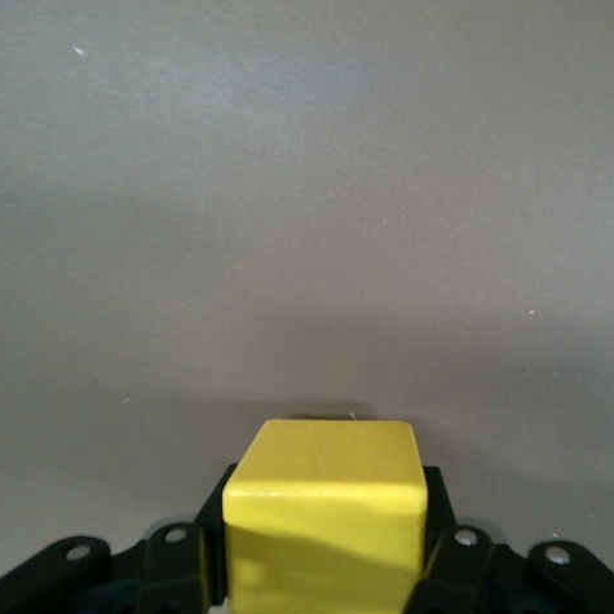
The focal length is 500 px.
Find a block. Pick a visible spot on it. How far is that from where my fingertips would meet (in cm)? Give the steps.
Where the fingertips would meet: pixel (337, 494), depth ≈ 16.4 cm
Block: pixel (325, 511), depth ≈ 12.3 cm
Ahead = object depth − fingertip depth = 12.3 − 16.4 = -4.1 cm
Right of the fingertips ≈ 0.0 cm
Down from the fingertips ≈ -1.1 cm
Straight-line distance = √(ahead² + right² + down²) = √((-4.1)² + 0.0² + (-1.1)²) = 4.2 cm
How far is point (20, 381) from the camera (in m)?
0.182
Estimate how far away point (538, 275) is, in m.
0.176
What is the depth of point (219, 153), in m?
0.168
